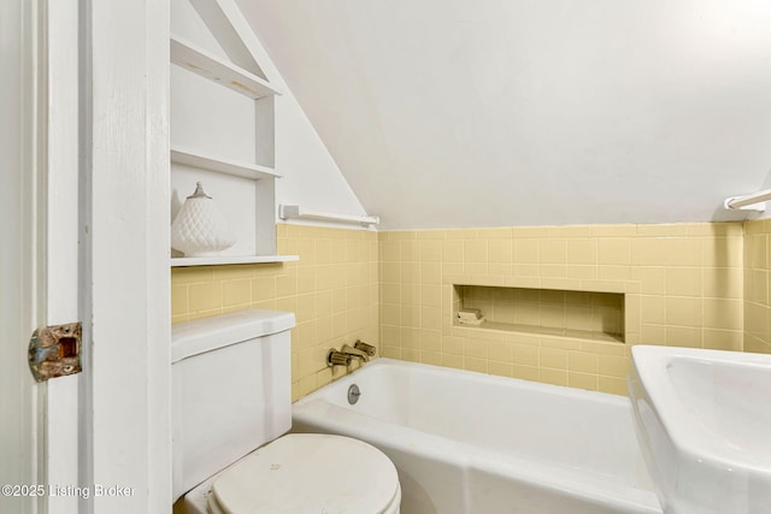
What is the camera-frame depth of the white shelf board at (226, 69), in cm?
126.8
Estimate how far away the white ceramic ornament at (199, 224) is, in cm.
116.0
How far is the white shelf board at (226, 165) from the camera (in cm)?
128.4
